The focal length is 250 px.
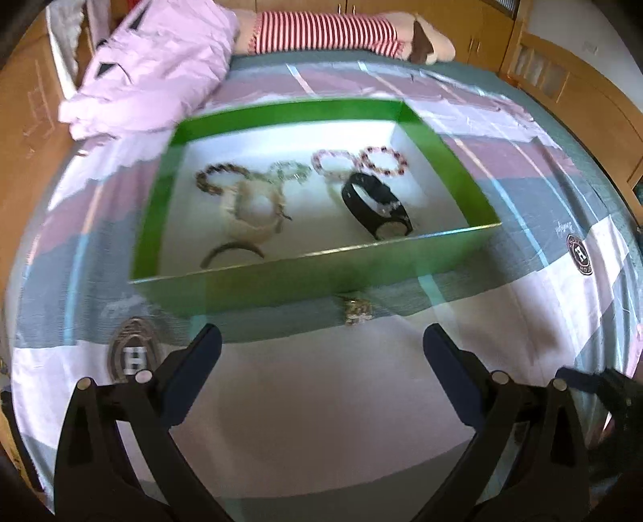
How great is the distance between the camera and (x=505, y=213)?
0.262 m

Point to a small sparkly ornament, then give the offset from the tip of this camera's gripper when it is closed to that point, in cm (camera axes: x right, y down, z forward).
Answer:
[356,310], offset (2.7, 0.7, 5.5)

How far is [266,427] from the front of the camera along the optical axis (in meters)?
0.143

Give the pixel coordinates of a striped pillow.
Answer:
[321, 31]

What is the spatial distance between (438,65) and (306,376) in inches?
42.25

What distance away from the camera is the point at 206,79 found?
359 millimetres

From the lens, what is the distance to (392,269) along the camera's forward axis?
178 millimetres

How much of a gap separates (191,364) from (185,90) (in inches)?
17.72

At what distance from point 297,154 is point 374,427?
29.4 cm

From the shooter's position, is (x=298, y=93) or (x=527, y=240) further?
(x=298, y=93)

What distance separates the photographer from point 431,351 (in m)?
0.098

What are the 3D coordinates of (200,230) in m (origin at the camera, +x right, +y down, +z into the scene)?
(-0.120, -0.025, 0.223)

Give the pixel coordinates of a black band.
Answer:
(375, 206)

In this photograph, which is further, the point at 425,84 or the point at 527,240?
the point at 425,84

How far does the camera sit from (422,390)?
160mm

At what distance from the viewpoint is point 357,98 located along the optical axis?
24.7 cm

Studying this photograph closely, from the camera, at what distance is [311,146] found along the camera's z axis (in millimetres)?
290

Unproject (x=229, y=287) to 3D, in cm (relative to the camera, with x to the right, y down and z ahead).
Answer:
(-5.8, 2.0, 14.8)

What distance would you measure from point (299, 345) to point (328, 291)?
4.7cm

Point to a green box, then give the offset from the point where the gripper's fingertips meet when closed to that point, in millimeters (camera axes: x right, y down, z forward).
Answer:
(306, 280), offset (-10, -19, 32)

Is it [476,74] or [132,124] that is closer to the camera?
[132,124]

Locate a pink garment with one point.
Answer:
[161,59]

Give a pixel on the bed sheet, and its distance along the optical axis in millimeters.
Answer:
[312,401], 155 millimeters
